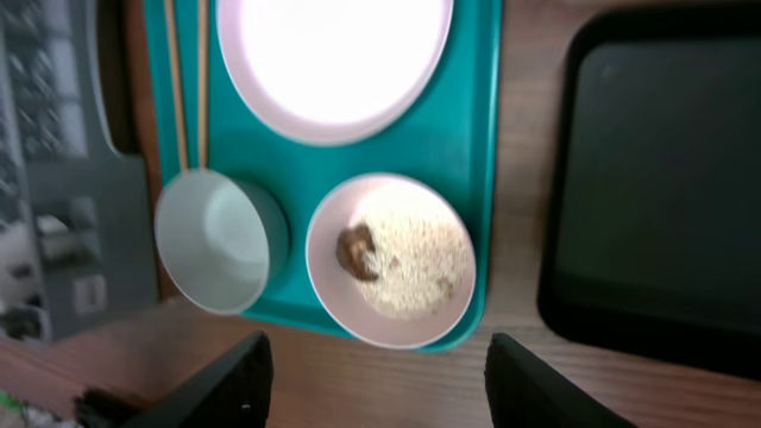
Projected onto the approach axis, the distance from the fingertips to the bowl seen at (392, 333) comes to 14.6 cm.
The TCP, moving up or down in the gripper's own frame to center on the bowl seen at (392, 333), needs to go 12.4 cm down.
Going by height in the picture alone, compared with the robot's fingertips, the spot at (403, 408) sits lower.
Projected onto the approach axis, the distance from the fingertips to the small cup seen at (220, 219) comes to 25.2 cm.
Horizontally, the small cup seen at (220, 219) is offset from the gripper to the left.
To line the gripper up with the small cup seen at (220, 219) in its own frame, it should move 14.8 cm to the left and 8.4 cm down.
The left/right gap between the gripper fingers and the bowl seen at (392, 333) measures 1.1 cm to the right.
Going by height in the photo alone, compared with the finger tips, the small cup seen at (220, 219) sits higher.
